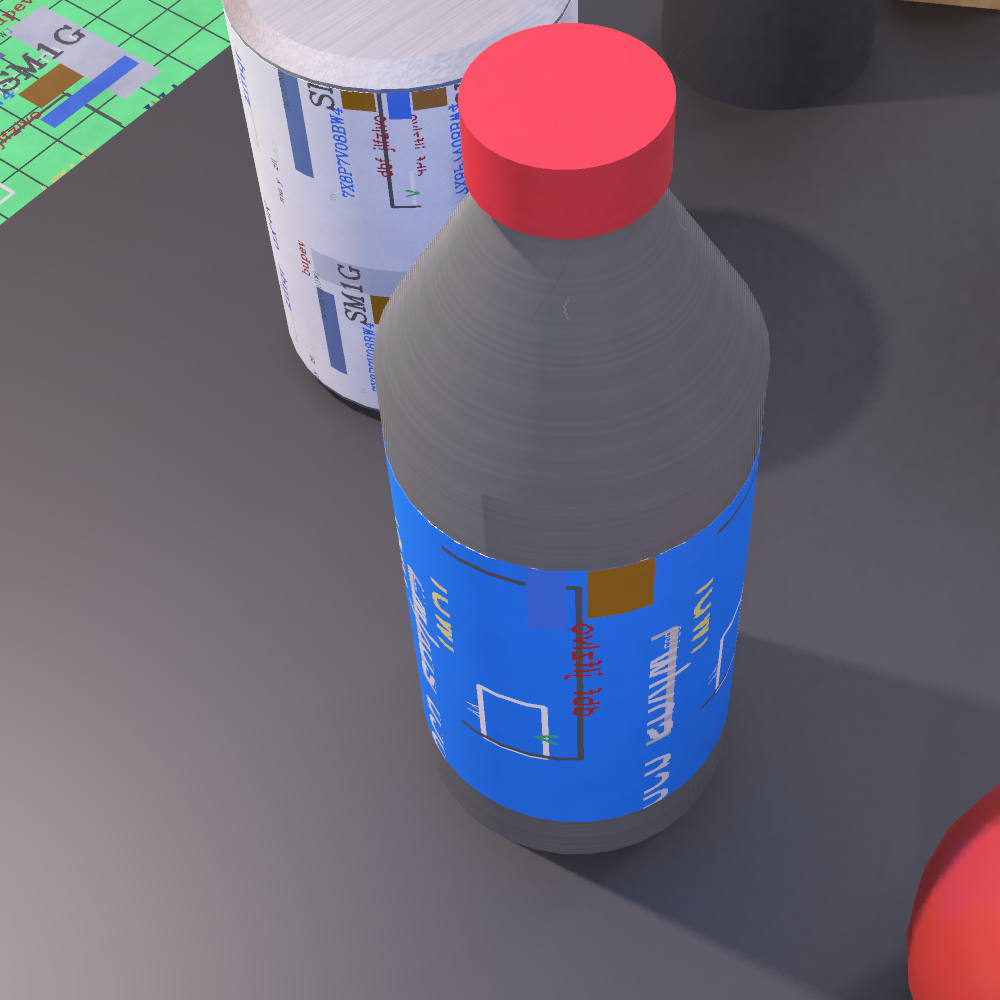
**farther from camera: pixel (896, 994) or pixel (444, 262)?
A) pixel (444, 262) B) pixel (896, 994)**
B) pixel (896, 994)

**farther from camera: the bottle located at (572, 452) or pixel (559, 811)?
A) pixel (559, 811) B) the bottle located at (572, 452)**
A) pixel (559, 811)

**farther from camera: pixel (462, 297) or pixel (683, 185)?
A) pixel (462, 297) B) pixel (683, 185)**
B) pixel (683, 185)

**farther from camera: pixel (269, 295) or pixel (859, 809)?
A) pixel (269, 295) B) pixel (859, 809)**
A) pixel (269, 295)

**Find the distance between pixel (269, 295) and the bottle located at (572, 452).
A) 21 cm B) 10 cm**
A) 21 cm

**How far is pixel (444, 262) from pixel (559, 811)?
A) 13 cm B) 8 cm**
A) 13 cm

